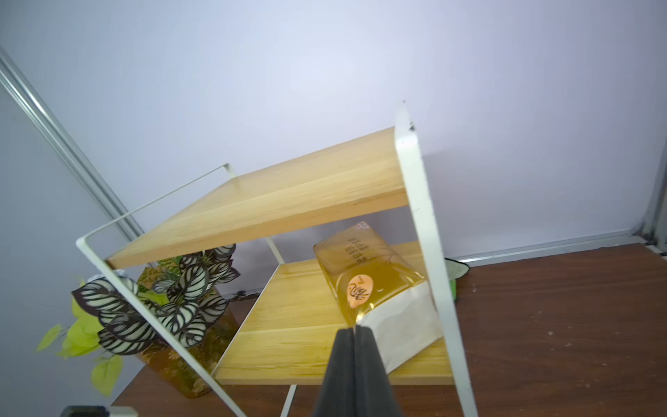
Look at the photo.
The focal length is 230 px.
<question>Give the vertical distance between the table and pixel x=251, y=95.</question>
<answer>It's 46.3 centimetres up.</answer>
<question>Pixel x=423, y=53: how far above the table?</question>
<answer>It's 41.2 centimetres up.</answer>
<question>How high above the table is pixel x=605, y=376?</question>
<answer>Its height is 0.0 centimetres.</answer>
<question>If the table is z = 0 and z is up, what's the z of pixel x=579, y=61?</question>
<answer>It's 31.9 centimetres up.</answer>
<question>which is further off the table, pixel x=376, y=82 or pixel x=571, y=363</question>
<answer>It's pixel x=376, y=82.</answer>
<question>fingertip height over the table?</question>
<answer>The drop is 31.2 centimetres.</answer>
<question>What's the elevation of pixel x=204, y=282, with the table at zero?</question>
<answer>It's 23.4 centimetres up.</answer>
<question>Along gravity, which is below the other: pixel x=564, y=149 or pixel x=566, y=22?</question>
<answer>Pixel x=564, y=149 is lower.</answer>
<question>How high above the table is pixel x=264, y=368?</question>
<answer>It's 17.4 centimetres up.</answer>
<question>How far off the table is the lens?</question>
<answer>The camera is at 39.2 centimetres.</answer>
